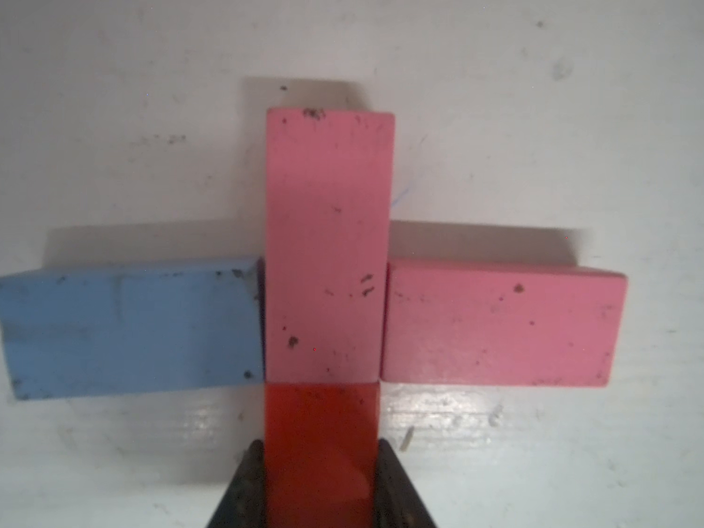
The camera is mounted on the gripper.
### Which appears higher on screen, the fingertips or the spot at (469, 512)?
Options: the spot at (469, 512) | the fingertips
the fingertips

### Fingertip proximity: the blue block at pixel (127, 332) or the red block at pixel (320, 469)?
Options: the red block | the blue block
the red block

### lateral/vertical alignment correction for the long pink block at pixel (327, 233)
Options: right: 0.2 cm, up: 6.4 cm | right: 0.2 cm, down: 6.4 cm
right: 0.2 cm, up: 6.4 cm

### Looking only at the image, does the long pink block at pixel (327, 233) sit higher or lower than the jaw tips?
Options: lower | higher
higher

